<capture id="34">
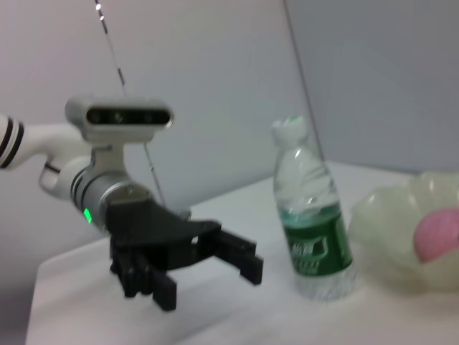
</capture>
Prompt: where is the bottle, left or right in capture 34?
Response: right

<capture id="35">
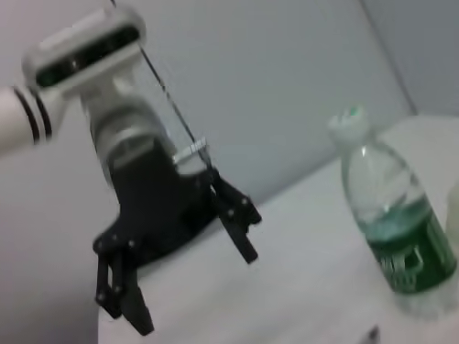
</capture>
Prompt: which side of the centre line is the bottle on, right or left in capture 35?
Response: right

